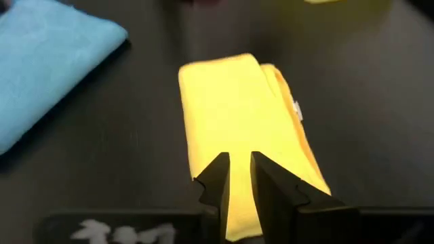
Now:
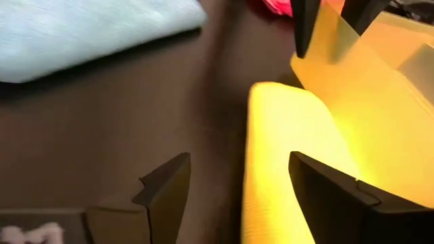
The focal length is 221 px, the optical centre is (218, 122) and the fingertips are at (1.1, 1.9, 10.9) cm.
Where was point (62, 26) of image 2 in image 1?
[13, 99]
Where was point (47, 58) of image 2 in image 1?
[14, 127]
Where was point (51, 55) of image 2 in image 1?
[16, 123]
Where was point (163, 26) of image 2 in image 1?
[91, 57]
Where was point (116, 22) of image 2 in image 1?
[50, 76]
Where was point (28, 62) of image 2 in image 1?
[3, 136]
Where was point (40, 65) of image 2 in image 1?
[12, 134]
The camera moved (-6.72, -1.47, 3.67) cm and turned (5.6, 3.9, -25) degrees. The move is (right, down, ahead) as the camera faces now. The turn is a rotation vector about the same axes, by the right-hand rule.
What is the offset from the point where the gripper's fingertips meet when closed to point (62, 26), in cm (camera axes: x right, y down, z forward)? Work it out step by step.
In image 1: (13, 99)
Lens distortion: small
Corrected for the turn = (13, 99) rotated by (-5.6, -3.9, 25) degrees = (16, 28)
Parallax in x = 16 - 62 = -46 px
Pixels from centre = 16 - 218 = -202 px
Depth = (focal length × move right - pixels from centre × move ahead) / parallax = (221 × (-6.72) - (-202) × 3.67) / (-46) = (-1485.12 - (-741.34)) / (-46) = -743.78 / (-46) = 16.2 cm
Right of the camera ≈ -11.6 cm
Down from the camera ≈ -7.2 cm
From the fingertips = (right, down, depth) - fingertips = (-11.6, -7.2, 16.2) - (1.1, 1.9, 10.9) = (-12.7, -9.1, 5.3) cm
Between the fingers? no
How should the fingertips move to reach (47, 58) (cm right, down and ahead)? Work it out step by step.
In image 1: (14, 127)
Lens distortion: small
Corrected for the turn = (14, 127) rotated by (-5.6, -3.9, 25) degrees = (1, 54)
Parallax in x = 1 - 47 = -46 px
Pixels from centre = 1 - 218 = -217 px
Depth = (focal length × move right - pixels from centre × move ahead) / parallax = (221 × (-6.72) - (-217) × 3.67) / (-46) = (-1485.12 - (-796.39)) / (-46) = -688.73 / (-46) = 15.0 cm
Right of the camera ≈ -11.8 cm
Down from the camera ≈ -4.5 cm
From the fingertips = (right, down, depth) - fingertips = (-11.8, -4.5, 15.0) - (1.1, 1.9, 10.9) = (-12.9, -6.4, 4.1) cm
Between the fingers? no
